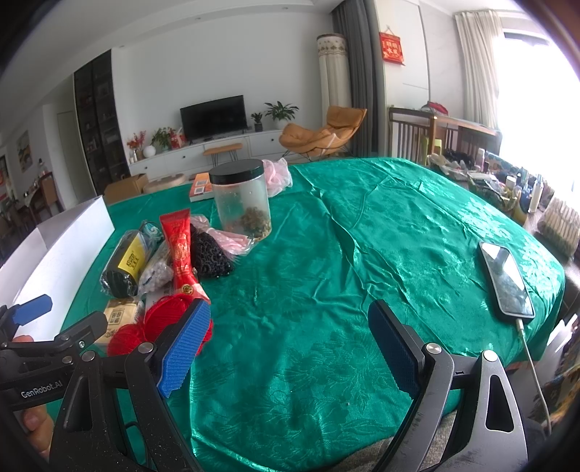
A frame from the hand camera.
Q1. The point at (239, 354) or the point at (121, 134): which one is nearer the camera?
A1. point at (239, 354)

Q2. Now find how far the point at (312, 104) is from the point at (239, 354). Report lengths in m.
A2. 3.43

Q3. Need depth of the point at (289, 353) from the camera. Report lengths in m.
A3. 0.17

